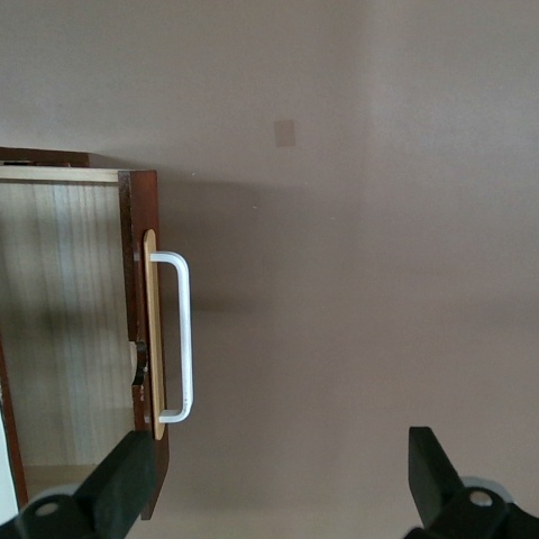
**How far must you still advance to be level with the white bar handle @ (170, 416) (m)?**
0.248 m

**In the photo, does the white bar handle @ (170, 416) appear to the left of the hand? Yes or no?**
yes

